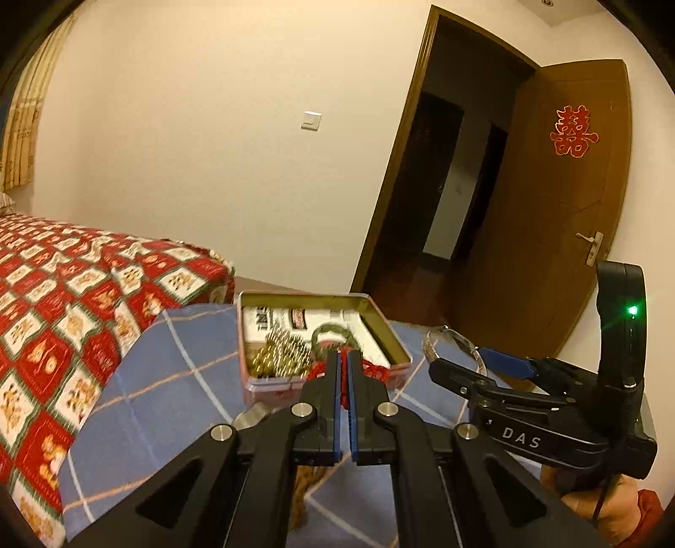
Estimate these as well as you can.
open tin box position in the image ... (390, 333)
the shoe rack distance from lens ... shoe rack not found
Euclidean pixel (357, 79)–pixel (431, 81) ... 2.049 m
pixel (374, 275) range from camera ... 2.299 m
